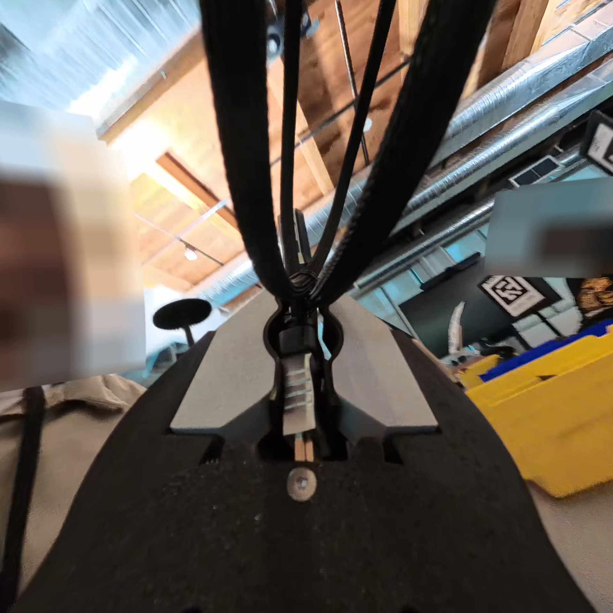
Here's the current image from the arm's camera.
Operator: Of the spot at (573, 37) and the grey ridged HDMI plug at pixel (297, 391), which lies nearer to the camera?
Robot: grey ridged HDMI plug at pixel (297, 391)
Operator: Please compare the spot at (569, 551) and the spot at (117, 112) and say which is nearer to the camera.
Robot: spot at (569, 551)
Operator: What's the z-distance of the spot at (398, 364) from the camera? [inches] Leave out the unit.
Robot: 3.2
Operator: the depth at the spot at (176, 339)? [inches] Leave out the unit.
Robot: 135.2
